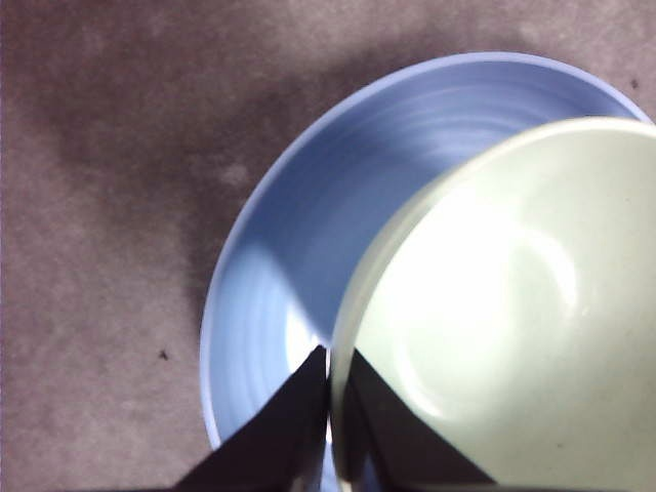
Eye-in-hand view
Please tell me the depth of the spot at pixel x=364, y=305 as seen from the camera.
[1] 10 centimetres
[2] 19 centimetres
=> 1
Tell me how far into the scene the spot at pixel x=174, y=453 sits, measured from the camera.
[1] 32 centimetres
[2] 18 centimetres
=> 2
Camera-to-spot at pixel x=531, y=435 range?
[1] 36 centimetres
[2] 8 centimetres
[3] 17 centimetres
=> 3
I'd like the distance from the camera to the spot at pixel x=141, y=72.
[1] 9 centimetres
[2] 25 centimetres
[3] 15 centimetres
=> 3
